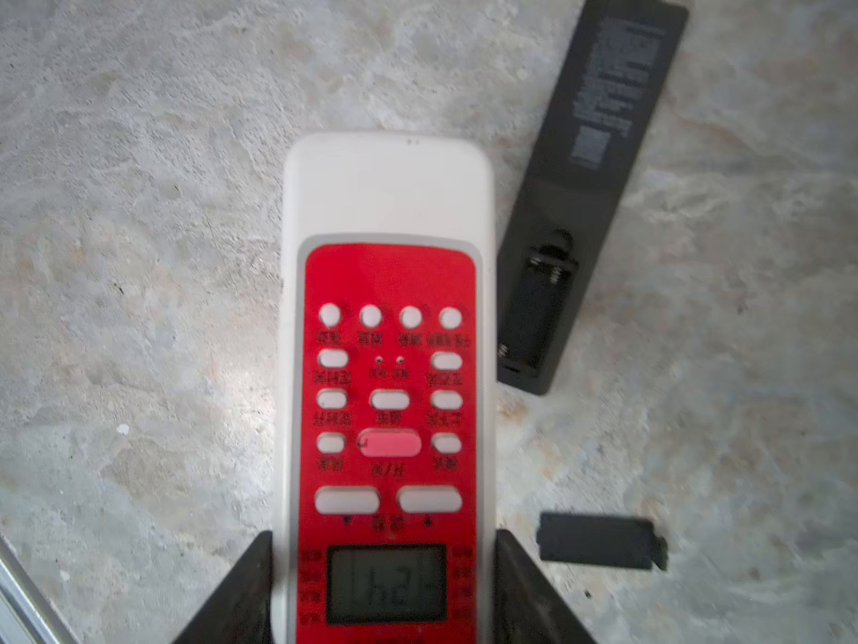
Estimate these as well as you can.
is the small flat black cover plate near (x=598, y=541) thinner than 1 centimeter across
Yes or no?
No.
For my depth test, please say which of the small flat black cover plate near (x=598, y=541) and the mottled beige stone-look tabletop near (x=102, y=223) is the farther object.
The mottled beige stone-look tabletop.
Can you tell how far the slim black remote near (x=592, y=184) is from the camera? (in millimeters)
~169 millimeters.
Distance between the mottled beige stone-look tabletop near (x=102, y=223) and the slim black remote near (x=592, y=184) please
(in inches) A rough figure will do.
~11 inches.
